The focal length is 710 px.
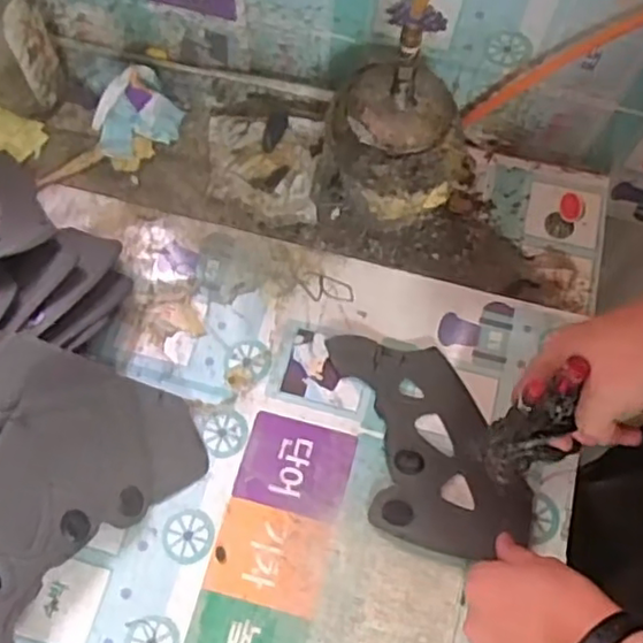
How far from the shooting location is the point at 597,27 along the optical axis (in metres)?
0.551

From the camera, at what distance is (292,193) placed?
26.45 inches

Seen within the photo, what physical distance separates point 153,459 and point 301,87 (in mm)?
370

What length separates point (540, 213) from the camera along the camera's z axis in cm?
66.9

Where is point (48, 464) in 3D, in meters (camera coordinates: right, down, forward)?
(-0.196, 0.103, 0.520)

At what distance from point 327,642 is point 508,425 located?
21.7 centimetres

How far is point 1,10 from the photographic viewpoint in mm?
619

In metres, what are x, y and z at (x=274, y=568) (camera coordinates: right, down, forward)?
(-0.036, 0.191, 0.549)

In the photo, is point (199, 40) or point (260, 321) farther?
point (199, 40)

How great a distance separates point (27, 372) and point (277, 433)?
0.197 metres

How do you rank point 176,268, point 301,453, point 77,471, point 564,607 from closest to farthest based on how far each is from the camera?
point 564,607
point 77,471
point 301,453
point 176,268

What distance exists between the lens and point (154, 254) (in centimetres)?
65.3

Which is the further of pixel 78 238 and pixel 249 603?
pixel 78 238

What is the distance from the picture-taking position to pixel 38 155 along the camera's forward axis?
2.308ft

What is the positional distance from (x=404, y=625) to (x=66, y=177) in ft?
1.649

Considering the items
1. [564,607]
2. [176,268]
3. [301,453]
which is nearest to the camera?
[564,607]

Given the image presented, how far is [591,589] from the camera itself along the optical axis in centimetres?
42.9

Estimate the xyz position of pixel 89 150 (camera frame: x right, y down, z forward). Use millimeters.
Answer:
(-227, -167, 708)

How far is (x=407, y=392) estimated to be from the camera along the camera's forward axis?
0.601m

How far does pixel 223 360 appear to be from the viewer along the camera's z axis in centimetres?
61.5

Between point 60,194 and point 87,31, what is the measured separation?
17.2 centimetres

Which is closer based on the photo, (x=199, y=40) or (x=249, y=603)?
(x=249, y=603)

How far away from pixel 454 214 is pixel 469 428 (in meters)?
0.202
